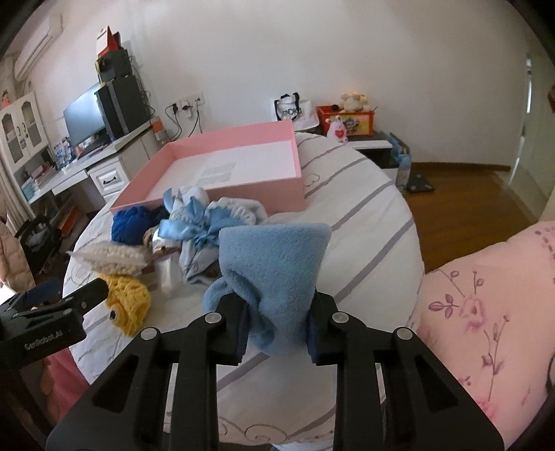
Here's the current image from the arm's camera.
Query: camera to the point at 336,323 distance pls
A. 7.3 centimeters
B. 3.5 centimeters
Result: A.
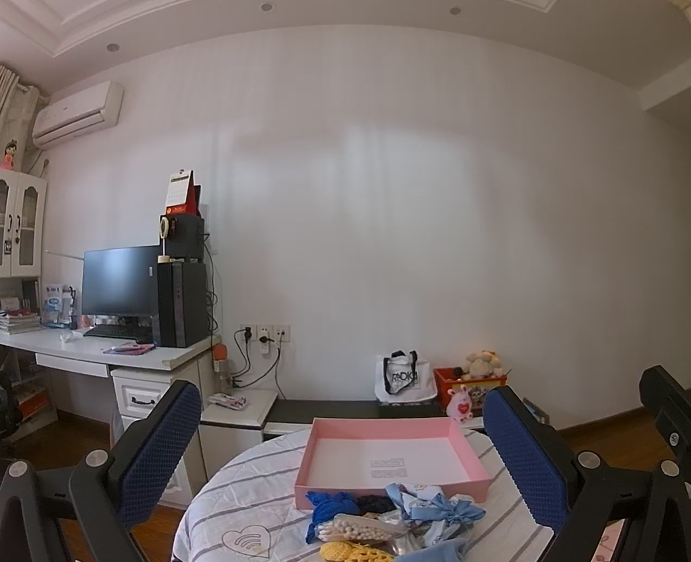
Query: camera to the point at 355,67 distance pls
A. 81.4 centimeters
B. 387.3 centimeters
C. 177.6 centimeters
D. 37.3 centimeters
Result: C.
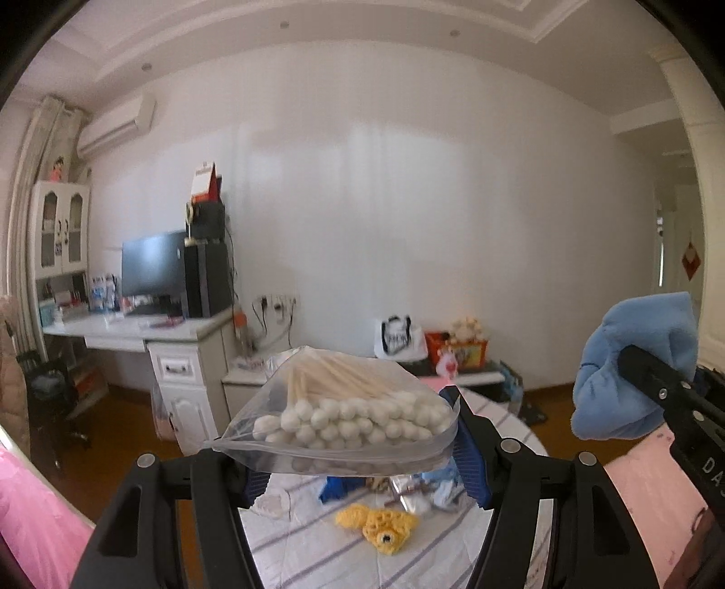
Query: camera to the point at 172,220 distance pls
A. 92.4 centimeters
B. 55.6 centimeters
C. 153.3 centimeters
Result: C.
